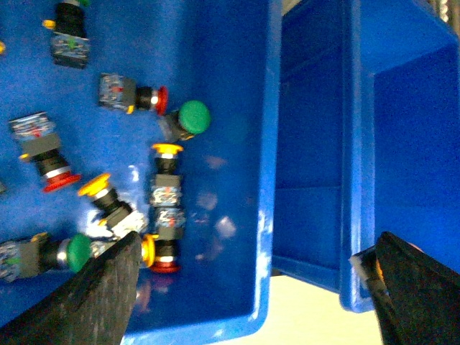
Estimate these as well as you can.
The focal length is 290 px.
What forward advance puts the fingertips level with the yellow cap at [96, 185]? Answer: Approximately 175 mm.
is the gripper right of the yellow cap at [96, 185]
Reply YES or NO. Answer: YES
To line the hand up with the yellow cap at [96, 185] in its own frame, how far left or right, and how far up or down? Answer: Left: 146 mm, down: 87 mm.
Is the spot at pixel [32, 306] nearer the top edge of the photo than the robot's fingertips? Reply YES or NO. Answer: NO.
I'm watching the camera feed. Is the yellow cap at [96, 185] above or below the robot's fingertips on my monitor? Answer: Above.
